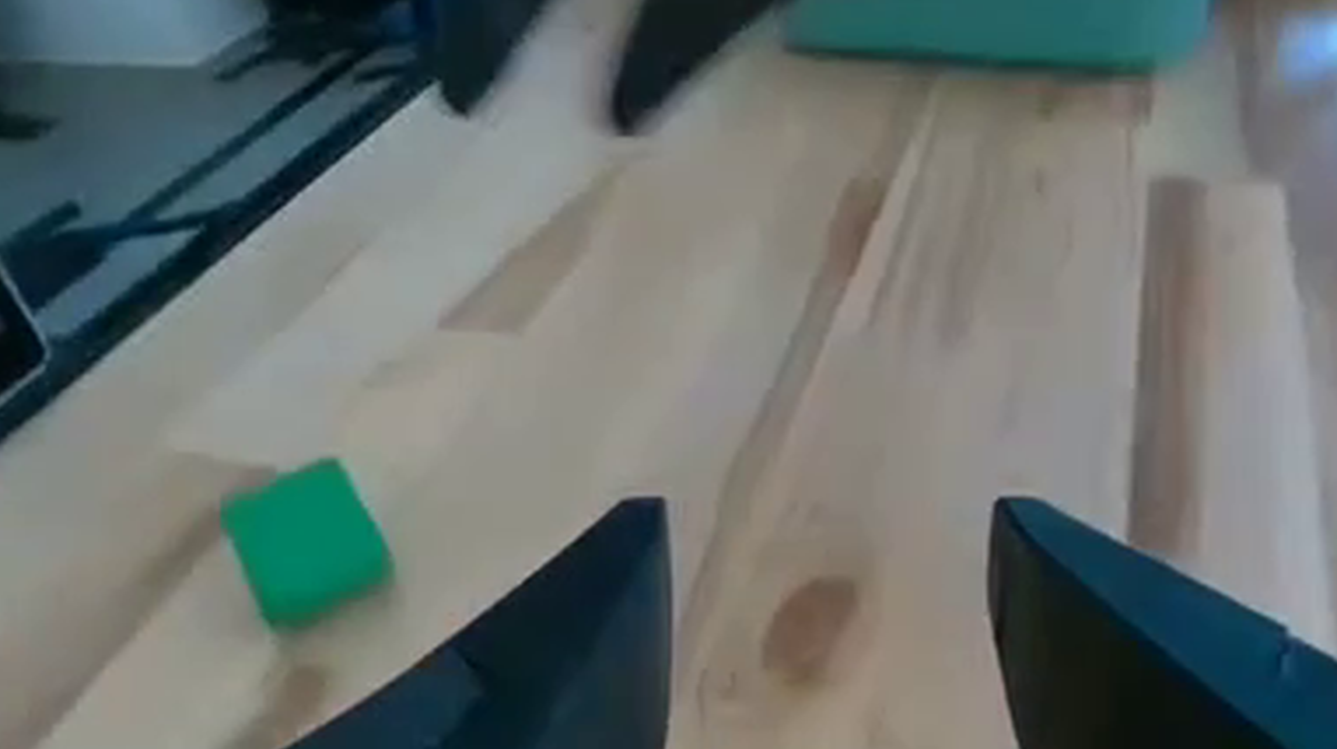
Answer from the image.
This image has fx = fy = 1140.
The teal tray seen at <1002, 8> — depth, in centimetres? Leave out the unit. 45.9
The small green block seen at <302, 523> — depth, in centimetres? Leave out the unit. 26.4
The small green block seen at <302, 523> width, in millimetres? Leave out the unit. 29
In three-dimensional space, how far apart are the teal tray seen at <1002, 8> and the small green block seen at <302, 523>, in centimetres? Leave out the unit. 33.6
